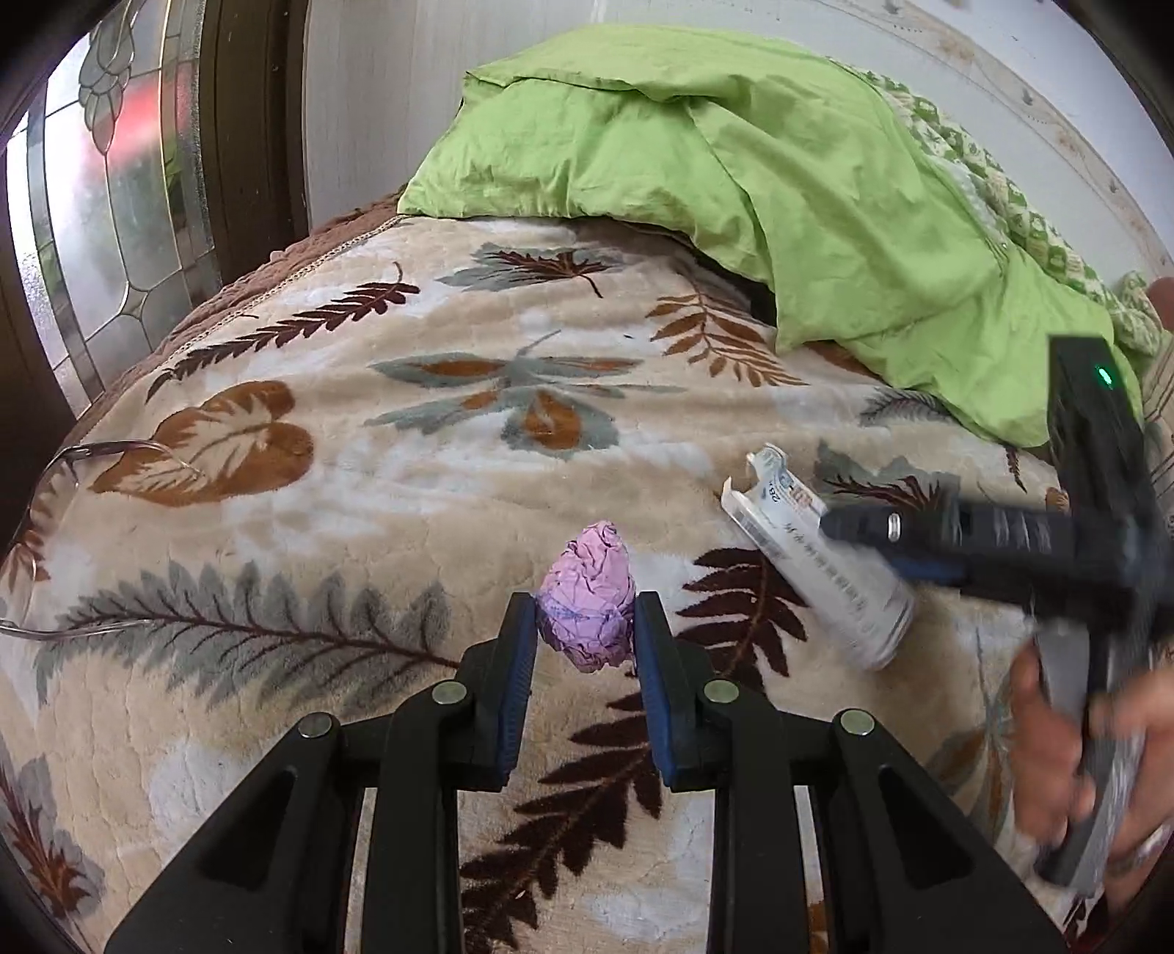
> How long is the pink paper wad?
38mm
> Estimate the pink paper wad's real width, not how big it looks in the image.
26mm
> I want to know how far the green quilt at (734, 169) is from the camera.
290mm
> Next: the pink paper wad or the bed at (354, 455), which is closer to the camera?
The pink paper wad
